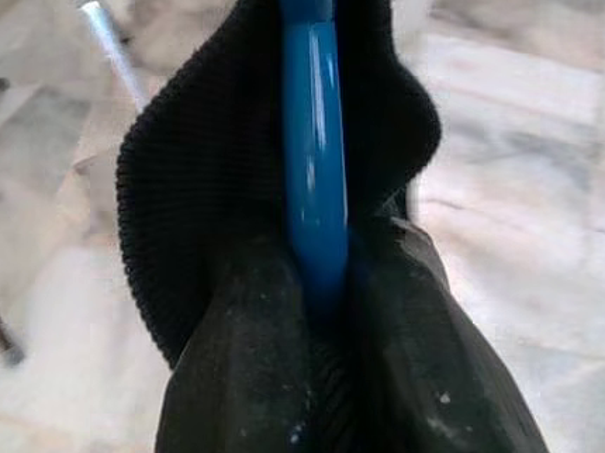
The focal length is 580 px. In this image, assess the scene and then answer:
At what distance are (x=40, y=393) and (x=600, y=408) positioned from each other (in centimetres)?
75.7

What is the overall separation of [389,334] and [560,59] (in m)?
1.073

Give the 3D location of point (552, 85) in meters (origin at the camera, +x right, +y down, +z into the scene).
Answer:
(0.420, -0.239, 0.979)

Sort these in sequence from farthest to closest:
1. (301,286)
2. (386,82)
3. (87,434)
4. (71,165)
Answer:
(71,165) → (87,434) → (386,82) → (301,286)

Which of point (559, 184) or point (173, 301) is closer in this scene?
point (173, 301)

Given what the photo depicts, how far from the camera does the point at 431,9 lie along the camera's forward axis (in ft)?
3.606

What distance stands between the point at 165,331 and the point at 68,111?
43.93 inches

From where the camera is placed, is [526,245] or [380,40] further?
[526,245]

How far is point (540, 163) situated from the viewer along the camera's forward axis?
913 millimetres

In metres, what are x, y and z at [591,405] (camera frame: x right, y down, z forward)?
(0.356, 0.221, 0.731)

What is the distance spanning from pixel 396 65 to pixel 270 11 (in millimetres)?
25

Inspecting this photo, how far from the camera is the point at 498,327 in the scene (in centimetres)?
79.7

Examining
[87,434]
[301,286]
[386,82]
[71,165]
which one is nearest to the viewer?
[301,286]

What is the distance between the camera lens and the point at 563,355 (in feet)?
2.517

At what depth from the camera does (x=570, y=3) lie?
1.058 meters

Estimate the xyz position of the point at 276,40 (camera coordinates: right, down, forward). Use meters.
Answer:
(-0.004, -0.029, 0.089)

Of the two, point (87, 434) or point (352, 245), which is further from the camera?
point (87, 434)

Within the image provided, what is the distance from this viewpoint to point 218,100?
0.090 metres

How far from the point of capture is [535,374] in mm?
758

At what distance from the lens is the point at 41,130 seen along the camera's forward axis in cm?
108.1

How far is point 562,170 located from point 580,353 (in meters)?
0.289

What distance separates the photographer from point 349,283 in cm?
8.0

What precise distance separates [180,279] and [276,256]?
0.079ft
